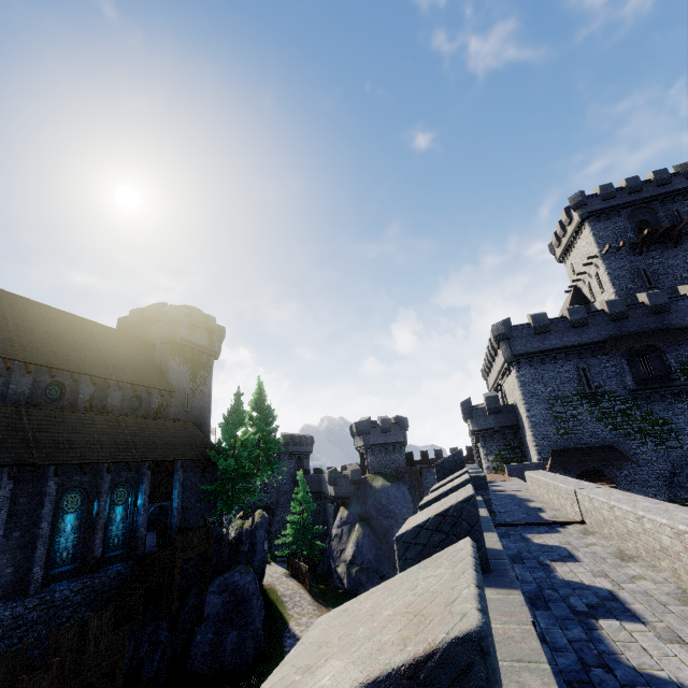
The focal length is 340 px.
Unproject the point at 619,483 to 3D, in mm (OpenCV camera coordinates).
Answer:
(21655, 10933, 27016)

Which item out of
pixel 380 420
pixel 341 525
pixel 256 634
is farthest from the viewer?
pixel 380 420

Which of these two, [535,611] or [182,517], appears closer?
[535,611]

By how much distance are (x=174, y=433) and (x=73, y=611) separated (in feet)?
39.8

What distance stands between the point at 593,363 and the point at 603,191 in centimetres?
2155

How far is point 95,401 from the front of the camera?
2442 centimetres

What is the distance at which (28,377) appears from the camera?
20641 mm

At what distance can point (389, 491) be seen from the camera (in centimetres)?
4012

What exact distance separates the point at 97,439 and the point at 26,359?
20.4 ft

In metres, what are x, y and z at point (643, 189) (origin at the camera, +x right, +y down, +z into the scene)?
(32.53, -16.76, 37.38)

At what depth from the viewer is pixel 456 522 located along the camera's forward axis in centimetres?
479

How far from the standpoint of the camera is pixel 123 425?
24000mm

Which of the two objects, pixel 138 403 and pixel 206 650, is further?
pixel 138 403

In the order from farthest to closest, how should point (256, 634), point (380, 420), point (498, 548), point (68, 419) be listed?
point (380, 420) > point (256, 634) > point (68, 419) > point (498, 548)

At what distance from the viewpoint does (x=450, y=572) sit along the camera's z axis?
188 centimetres

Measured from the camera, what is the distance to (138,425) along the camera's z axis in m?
25.2

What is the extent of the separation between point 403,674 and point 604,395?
35.4 metres

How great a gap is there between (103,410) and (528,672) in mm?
29305

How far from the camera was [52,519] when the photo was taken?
18.0m

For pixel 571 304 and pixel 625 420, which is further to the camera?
pixel 571 304

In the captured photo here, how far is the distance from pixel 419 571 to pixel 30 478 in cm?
2302

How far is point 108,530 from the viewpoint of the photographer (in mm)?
20734

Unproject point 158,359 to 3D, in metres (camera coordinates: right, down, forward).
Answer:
(-17.25, 1.45, 32.00)
